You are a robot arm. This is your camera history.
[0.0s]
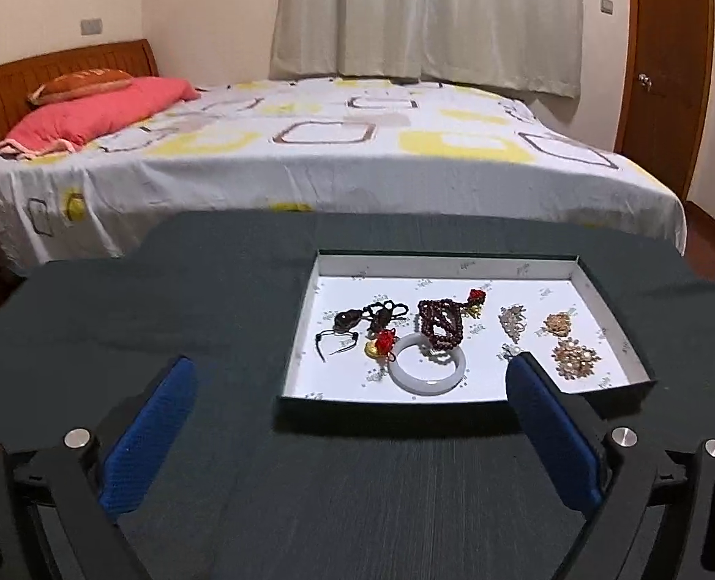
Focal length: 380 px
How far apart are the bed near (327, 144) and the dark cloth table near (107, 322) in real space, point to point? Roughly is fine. Estimated: 51 centimeters.
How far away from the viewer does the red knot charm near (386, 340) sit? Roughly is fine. Around 34 centimeters.
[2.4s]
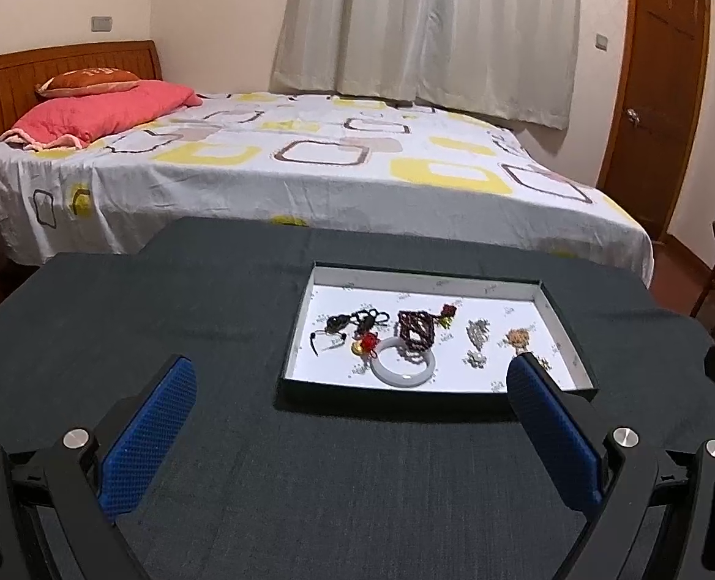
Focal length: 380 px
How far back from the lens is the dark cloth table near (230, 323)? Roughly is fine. Somewhere near 43 centimeters.
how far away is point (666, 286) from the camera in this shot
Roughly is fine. About 168 centimeters from the camera.
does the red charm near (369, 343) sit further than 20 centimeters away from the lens yes
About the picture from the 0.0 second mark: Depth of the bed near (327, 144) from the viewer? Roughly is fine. It's 69 centimeters away.
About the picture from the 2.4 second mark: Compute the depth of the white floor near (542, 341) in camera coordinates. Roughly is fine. Close to 44 centimeters.
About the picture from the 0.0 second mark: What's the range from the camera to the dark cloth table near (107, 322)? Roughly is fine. That's 36 centimeters.
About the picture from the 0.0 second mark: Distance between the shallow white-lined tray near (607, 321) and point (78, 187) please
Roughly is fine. About 101 centimeters apart.
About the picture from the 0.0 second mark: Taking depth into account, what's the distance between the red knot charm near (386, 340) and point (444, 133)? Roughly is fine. Just about 59 centimeters.
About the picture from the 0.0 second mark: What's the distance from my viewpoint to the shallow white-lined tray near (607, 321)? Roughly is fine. Estimated at 34 centimeters.
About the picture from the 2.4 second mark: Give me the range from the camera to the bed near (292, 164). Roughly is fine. 76 centimeters, roughly.
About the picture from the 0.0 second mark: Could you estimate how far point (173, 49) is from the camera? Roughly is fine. The depth is 169 centimeters.
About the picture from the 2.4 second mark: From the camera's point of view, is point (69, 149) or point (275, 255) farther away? Point (69, 149), by depth.
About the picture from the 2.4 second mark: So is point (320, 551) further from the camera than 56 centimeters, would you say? no
